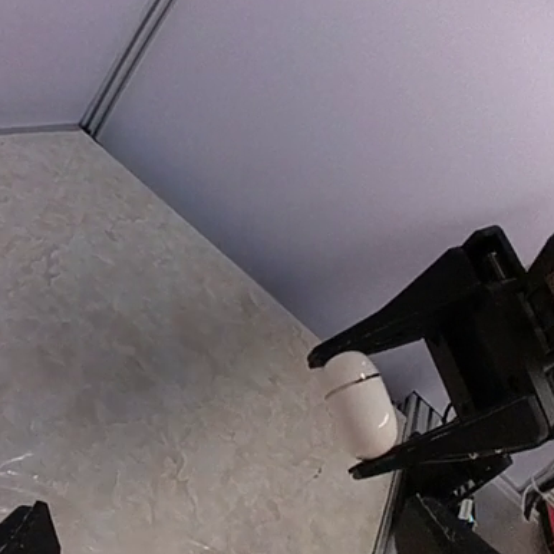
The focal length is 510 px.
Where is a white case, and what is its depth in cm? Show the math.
Position in the image: (360, 401)
Opposite edges: (331, 415), (388, 394)
Apparent size = √((388 − 331)² + (415 − 394)²) = 61 px
Real size ≈ 2.4 cm
Distance from the camera = focal length × real size ÷ apparent size = 510 × 2.4 ÷ 61 = 20.1 cm
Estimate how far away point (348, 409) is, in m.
0.19
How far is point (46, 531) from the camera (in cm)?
9.5
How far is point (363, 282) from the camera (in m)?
0.77
